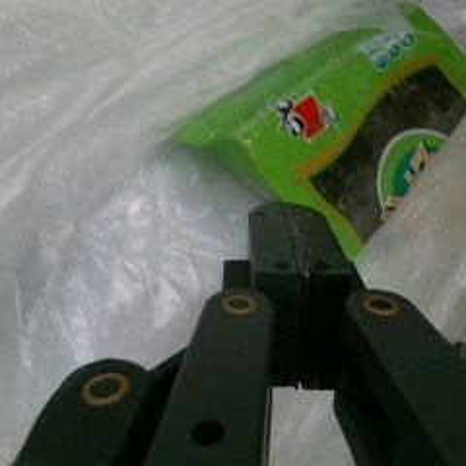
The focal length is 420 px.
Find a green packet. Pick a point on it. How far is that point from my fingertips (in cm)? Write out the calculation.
Where the fingertips would meet: pixel (278, 240), depth ≈ 11.2 cm
Green packet: pixel (331, 131), depth ≈ 13.1 cm
Ahead = object depth − fingertip depth = 13.1 − 11.2 = 1.9 cm
Right of the fingertips ≈ 1.8 cm
Down from the fingertips ≈ -3.4 cm
Distance = √(ahead² + right² + down²) = √(1.9² + 1.8² + (-3.4)²) = 4.3 cm
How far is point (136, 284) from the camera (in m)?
0.12
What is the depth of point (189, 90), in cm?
14.1
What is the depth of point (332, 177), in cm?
12.7
